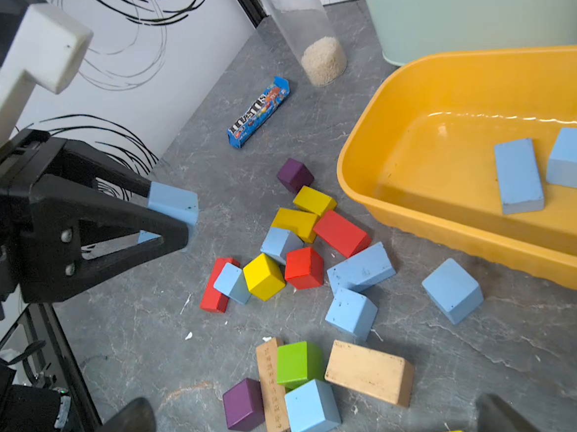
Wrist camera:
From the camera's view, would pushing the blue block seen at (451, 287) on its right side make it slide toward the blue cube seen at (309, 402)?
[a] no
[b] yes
b
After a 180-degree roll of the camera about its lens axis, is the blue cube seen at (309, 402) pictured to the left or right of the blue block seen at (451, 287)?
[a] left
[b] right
b
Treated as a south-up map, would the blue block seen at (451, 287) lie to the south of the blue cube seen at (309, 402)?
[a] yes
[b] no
a
